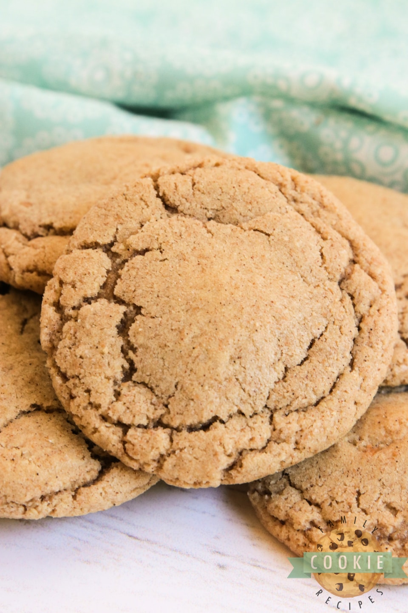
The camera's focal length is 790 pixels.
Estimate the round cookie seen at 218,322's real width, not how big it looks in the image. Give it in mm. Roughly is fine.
83 millimeters
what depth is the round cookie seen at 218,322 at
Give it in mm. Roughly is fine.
183 millimeters
